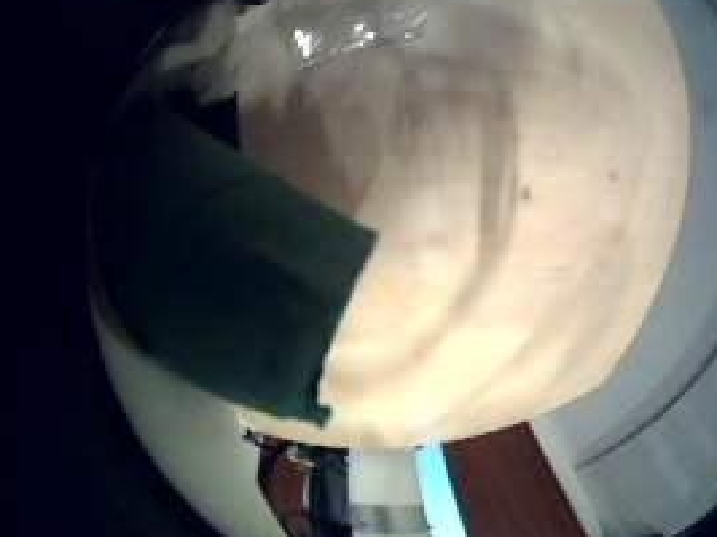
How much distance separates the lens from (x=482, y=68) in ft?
0.15

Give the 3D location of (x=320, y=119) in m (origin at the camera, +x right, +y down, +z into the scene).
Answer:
(-0.020, -0.057, 0.072)

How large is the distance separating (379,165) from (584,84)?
113 millimetres

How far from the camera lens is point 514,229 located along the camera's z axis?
7.2 centimetres

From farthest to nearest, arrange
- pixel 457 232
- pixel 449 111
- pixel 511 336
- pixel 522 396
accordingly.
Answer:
pixel 522 396
pixel 511 336
pixel 457 232
pixel 449 111

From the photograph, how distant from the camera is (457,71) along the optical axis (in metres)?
0.05

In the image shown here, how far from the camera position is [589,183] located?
49mm

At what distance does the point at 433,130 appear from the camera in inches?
2.52

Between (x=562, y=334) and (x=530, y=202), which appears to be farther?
(x=562, y=334)

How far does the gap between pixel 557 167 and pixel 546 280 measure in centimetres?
6.5

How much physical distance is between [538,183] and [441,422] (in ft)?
0.70

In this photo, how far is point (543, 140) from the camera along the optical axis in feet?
0.17

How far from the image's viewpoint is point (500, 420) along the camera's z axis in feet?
0.51

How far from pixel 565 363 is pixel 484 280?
14.3 centimetres

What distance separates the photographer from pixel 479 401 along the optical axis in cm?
13.7

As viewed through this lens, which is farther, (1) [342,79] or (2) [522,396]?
(2) [522,396]

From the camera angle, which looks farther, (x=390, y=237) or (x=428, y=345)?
(x=428, y=345)

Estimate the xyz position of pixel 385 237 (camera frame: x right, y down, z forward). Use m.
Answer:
(0.011, -0.013, 0.088)

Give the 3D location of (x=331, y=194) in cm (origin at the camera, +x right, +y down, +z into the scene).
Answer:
(-1.2, -3.0, 8.5)

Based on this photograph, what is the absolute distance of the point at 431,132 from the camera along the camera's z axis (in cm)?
6.5

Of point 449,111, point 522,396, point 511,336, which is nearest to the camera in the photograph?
point 449,111

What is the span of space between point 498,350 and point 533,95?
150 mm

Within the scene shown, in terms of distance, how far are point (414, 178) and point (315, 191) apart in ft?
0.14
